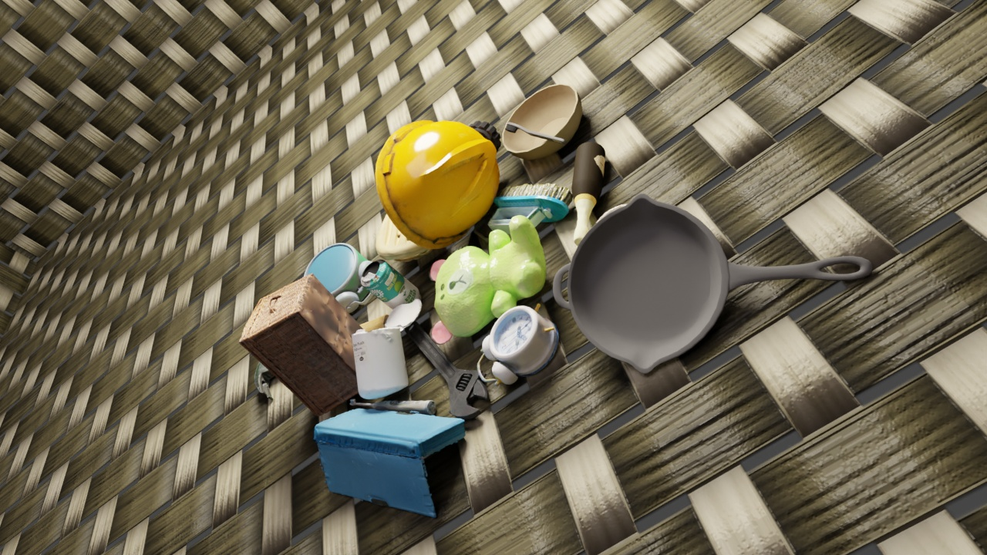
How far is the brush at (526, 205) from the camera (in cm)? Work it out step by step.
Opposite edges: (487, 223), (571, 207)
Actual span across the line of sight ~ 13.2 cm
Apparent span = sqrt((571 - 487)**2 + (223 - 207)**2) = 86 px
Focal length ~ 710 px
Distance from the camera = focal length * actual span / apparent span = 710 * 13.2 / 86 = 109.0 cm
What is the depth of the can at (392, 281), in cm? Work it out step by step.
Opposite edges: (362, 262), (410, 302)
Actual span across the line of sight ~ 10.5 cm
Apparent span = sqrt((410 - 362)**2 + (302 - 262)**2) = 62 px
Distance from the camera = focal length * actual span / apparent span = 710 * 10.5 / 62 = 120.2 cm
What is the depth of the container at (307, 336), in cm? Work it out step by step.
Opposite edges: (262, 297), (358, 393)
Actual span across the line of sight ~ 21.6 cm
Apparent span = sqrt((358 - 262)**2 + (393 - 297)**2) = 136 px
Distance from the camera = focal length * actual span / apparent span = 710 * 21.6 / 136 = 112.8 cm
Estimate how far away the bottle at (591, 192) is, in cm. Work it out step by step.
Opposite edges: (588, 141), (577, 245)
Actual span across the line of sight ~ 15.4 cm
Apparent span = sqrt((588 - 577)**2 + (245 - 141)**2) = 105 px
Distance from the camera = focal length * actual span / apparent span = 710 * 15.4 / 105 = 104.1 cm
